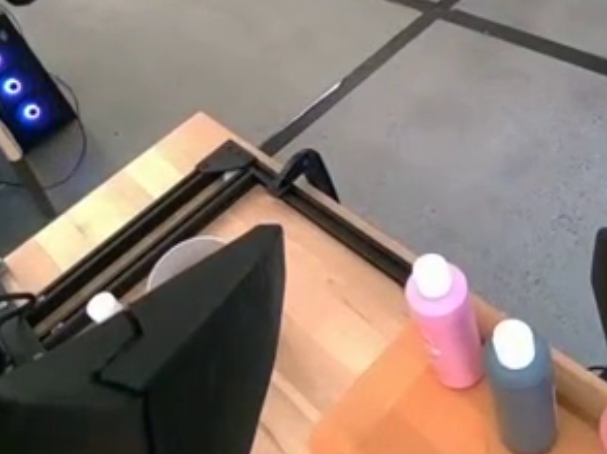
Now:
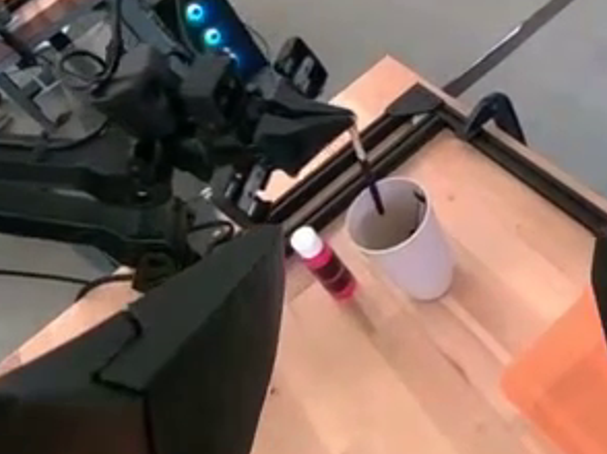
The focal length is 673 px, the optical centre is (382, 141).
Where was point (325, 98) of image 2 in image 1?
[132, 154]
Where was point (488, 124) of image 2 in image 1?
[299, 180]
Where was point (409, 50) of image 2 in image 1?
[226, 106]
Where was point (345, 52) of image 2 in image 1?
[158, 107]
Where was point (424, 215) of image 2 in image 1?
hidden
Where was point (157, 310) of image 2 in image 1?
on the gripper
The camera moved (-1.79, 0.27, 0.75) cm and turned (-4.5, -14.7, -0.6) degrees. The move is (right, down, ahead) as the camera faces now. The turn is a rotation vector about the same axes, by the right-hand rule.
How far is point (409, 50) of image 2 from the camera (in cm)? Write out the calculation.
Same point in image 1: (226, 106)
Lens distortion: small
Corrected for the turn = (226, 106) rotated by (4.5, 14.7, 0.6) degrees = (402, 53)
Disparity in x = 402 - 409 = -7 px, too small to triangulate
Depth ~ 239.6 cm
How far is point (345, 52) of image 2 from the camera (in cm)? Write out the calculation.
Same point in image 1: (158, 107)
Lens distortion: small
Corrected for the turn = (158, 107) rotated by (4.5, 14.7, 0.6) degrees = (338, 55)
Disparity in x = 338 - 345 = -7 px, too small to triangulate
Depth ~ 254.6 cm
